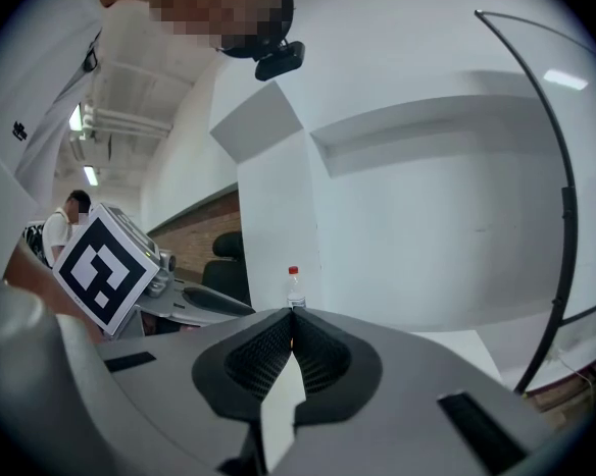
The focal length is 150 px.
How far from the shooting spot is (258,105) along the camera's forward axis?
1.367 feet

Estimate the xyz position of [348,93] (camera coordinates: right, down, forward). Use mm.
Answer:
(180, -492, 390)

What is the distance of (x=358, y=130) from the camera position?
489 mm

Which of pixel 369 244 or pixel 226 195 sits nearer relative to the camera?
pixel 369 244

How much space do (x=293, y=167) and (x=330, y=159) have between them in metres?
0.20

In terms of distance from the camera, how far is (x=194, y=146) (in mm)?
1052

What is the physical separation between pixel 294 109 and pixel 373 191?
15.97 inches

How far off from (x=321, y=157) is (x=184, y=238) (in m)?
1.75

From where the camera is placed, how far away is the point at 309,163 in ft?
1.55

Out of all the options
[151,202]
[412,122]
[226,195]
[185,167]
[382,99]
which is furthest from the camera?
[151,202]

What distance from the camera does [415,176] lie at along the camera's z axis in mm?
449

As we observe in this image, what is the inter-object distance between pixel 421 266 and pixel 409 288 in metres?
0.10

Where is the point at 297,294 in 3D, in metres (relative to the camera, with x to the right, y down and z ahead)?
(-0.001, 0.175, 0.467)

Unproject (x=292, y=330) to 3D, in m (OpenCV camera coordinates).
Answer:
(-0.004, 0.066, 0.101)

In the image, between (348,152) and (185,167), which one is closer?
(348,152)

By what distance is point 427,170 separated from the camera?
1.393 feet

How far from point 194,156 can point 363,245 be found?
1.42 m

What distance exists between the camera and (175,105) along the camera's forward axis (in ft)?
4.43

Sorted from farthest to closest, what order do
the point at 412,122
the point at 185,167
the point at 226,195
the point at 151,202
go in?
the point at 151,202
the point at 185,167
the point at 226,195
the point at 412,122

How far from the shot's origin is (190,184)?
1099 millimetres

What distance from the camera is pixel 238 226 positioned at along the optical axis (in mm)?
995

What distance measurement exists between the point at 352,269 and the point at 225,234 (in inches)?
31.42

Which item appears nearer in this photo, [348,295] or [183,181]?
[348,295]
